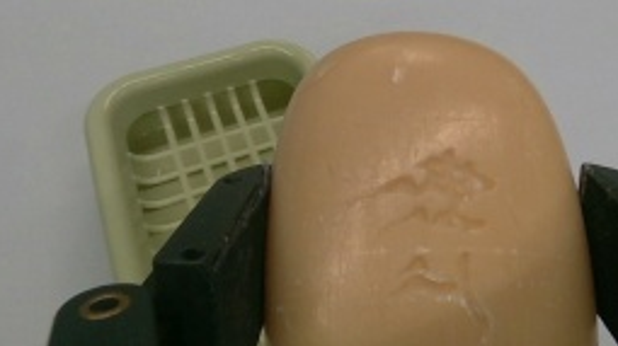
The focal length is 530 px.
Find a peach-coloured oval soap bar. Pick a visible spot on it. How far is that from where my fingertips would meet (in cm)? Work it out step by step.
Where the fingertips would meet: pixel (415, 207), depth ≈ 11.4 cm
Peach-coloured oval soap bar: pixel (432, 310), depth ≈ 7.3 cm
Ahead = object depth − fingertip depth = 7.3 − 11.4 = -4.1 cm
Right of the fingertips ≈ -0.1 cm
Down from the fingertips ≈ 1.2 cm
Straight-line distance = √(ahead² + right² + down²) = √((-4.1)² + (-0.1)² + 1.2²) = 4.3 cm
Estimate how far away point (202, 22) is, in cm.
24.5
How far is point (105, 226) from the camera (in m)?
0.160
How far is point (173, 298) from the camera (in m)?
0.067
